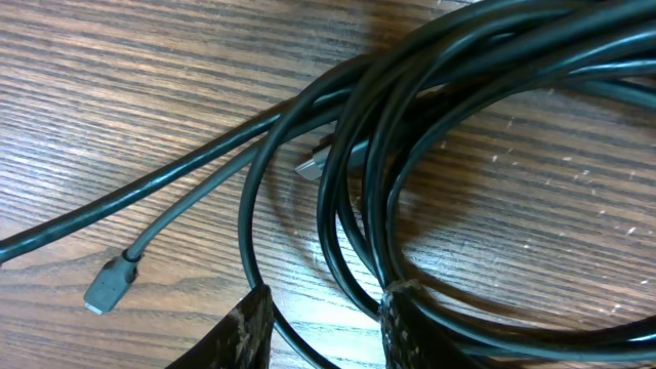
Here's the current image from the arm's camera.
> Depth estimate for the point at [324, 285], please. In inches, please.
It's roughly 4.7 in from the lens.
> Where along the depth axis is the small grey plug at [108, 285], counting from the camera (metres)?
Around 0.138 m.
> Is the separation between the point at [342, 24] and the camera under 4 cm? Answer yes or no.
No.
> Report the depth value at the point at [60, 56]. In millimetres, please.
The depth is 104 mm.
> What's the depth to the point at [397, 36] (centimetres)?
I'd estimate 8.3 cm.
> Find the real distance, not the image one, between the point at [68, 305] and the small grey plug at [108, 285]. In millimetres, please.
I get 39 mm.
